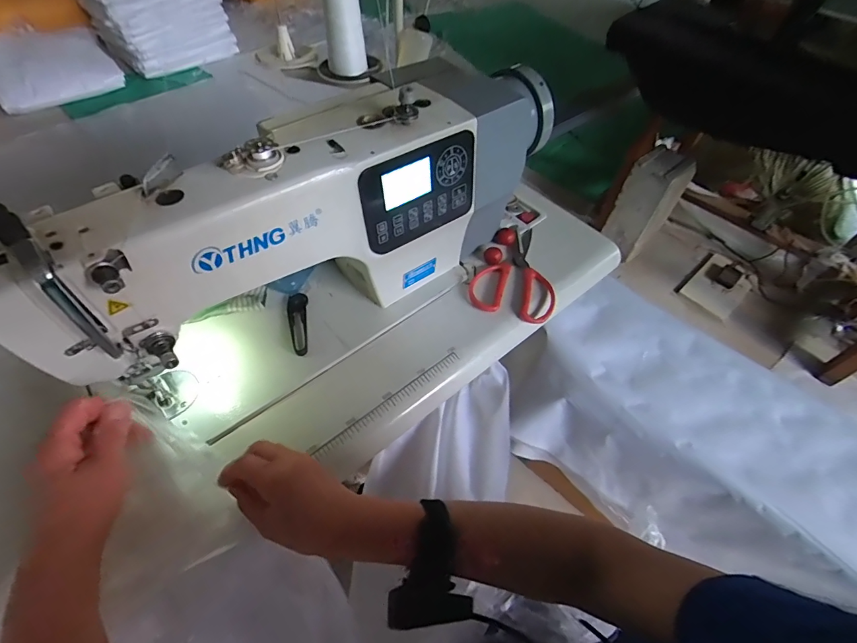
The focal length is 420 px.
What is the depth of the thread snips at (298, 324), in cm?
55.0
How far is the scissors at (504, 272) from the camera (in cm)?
62.4
